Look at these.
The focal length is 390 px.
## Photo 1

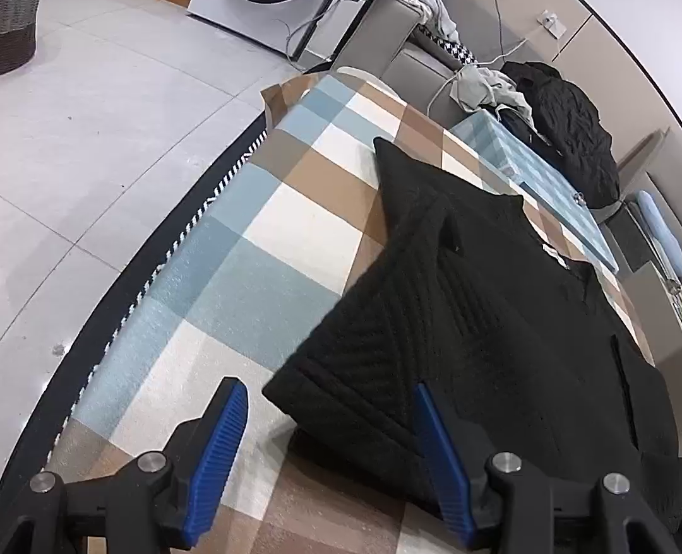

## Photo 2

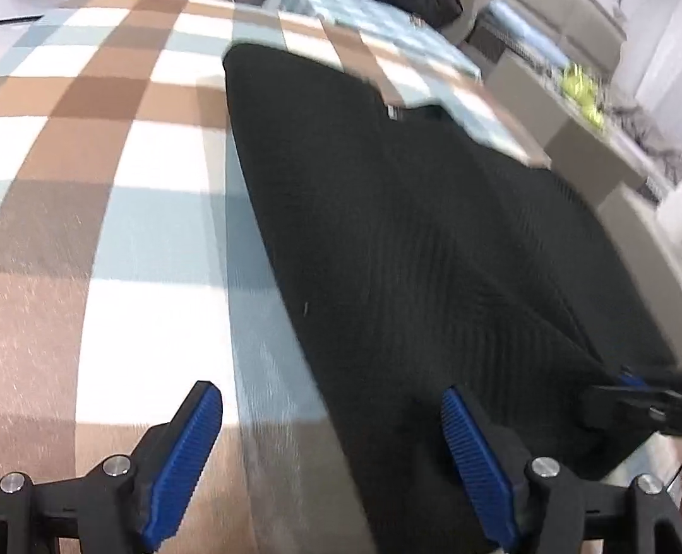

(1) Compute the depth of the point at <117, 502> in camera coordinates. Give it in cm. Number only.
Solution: 6.3
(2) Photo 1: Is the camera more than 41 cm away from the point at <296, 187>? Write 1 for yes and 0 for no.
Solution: 0
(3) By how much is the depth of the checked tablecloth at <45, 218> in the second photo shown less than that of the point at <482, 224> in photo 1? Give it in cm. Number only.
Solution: 21.9
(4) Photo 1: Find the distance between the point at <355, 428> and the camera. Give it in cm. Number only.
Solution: 15.8
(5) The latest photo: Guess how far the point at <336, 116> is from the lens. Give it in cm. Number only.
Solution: 27.0
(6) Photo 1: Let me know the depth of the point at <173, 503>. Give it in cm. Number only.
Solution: 6.5
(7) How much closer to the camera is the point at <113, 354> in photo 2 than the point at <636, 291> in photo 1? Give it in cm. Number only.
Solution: 83.0
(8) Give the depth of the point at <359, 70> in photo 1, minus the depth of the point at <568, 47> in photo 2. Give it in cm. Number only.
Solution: -103.6
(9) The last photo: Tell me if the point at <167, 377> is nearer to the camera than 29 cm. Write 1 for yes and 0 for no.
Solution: 1
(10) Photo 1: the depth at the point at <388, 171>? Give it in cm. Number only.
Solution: 35.6
